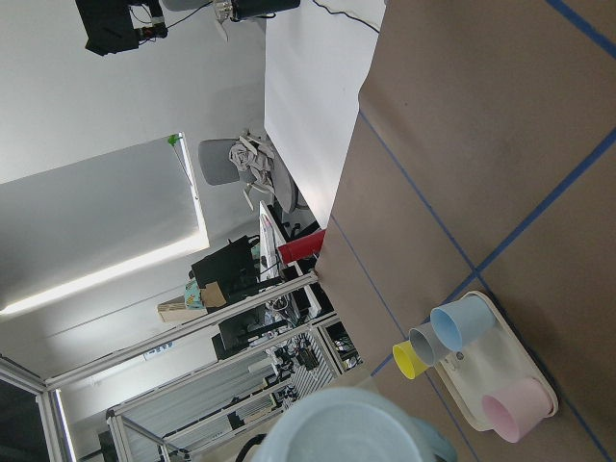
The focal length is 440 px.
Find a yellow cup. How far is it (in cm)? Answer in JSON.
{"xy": [411, 366], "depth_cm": 94.7}
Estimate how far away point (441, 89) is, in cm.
67.1
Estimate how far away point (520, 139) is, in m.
0.57
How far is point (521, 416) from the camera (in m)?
0.65
